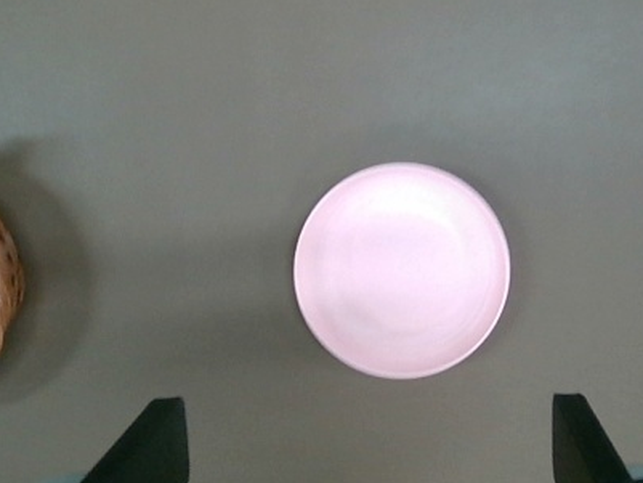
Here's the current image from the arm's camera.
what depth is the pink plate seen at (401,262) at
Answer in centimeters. 58.7 centimeters
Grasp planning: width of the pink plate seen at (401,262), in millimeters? 197 millimeters
